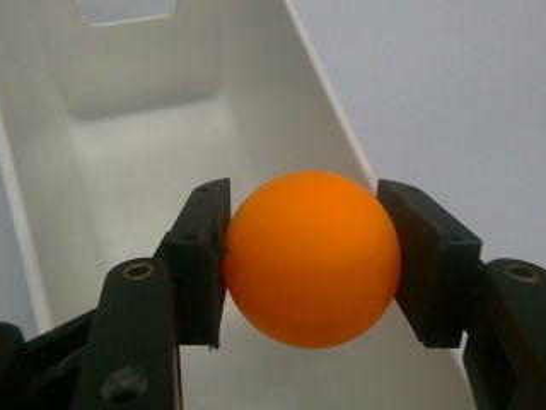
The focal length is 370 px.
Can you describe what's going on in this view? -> A dark gripper is holding a smooth orange ball between its two jaws. Behind it is a pale, empty-looking bin with a cut-out at its far end, resting on a plain light grey surface.
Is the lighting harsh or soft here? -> The lighting is soft and a little dim, with no harsh shadows.
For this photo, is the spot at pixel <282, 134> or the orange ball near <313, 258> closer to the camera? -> The orange ball near <313, 258>
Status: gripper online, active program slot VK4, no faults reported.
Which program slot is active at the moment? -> The active program slot is VK4.
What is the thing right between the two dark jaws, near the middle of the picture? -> An orange ball
